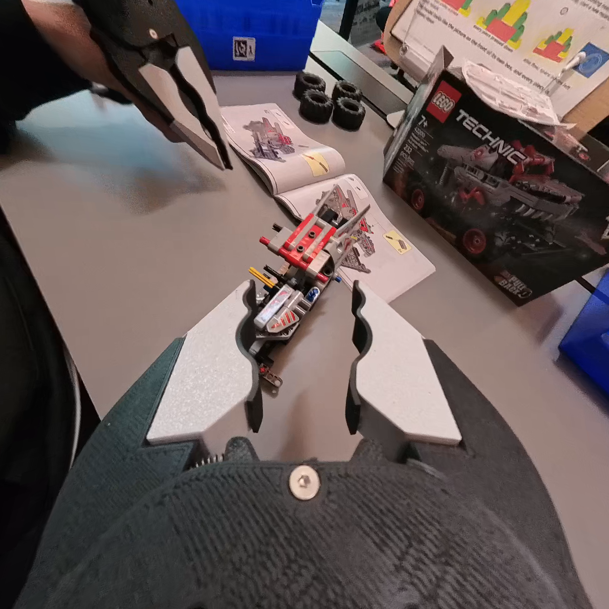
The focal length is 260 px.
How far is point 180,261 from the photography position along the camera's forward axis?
0.257m

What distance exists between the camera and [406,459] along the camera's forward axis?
0.064 meters

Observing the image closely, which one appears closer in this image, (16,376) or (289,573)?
(289,573)

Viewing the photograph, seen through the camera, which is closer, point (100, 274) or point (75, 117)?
point (100, 274)

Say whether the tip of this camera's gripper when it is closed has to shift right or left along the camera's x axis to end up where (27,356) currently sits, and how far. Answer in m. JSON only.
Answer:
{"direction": "left", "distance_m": 0.206}

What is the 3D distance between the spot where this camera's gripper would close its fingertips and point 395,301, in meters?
0.177

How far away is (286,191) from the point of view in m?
0.336

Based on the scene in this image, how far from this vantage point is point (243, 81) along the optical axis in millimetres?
447

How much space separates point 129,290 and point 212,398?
21.3 centimetres

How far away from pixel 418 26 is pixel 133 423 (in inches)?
23.27

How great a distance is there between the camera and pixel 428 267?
33.3 cm

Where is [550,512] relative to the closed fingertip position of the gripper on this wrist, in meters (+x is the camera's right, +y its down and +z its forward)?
(0.047, 0.054, -0.104)

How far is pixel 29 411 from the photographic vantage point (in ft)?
0.593

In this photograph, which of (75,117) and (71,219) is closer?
(71,219)

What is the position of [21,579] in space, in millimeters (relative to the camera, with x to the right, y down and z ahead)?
(-199, 193, 179)

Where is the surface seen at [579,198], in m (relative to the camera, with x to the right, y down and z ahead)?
(0.267, -0.103, 0.248)

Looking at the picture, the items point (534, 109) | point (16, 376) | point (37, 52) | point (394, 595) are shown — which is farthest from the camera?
point (534, 109)

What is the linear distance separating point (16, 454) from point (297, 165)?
380 millimetres

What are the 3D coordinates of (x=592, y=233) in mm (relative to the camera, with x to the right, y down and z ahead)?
(284, -70, 252)

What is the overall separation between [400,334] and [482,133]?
12.50 inches

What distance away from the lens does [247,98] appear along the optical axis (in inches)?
16.74

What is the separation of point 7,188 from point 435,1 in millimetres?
592

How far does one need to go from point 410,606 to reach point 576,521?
0.324 m

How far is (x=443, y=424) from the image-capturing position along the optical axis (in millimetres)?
64

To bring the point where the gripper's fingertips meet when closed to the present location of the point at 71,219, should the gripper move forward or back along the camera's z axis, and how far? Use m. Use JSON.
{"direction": "forward", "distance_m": 0.099}

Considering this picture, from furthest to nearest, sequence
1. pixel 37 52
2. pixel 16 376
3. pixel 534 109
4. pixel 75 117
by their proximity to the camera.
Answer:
pixel 75 117 > pixel 534 109 > pixel 37 52 > pixel 16 376

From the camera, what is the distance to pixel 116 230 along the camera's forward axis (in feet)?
0.841
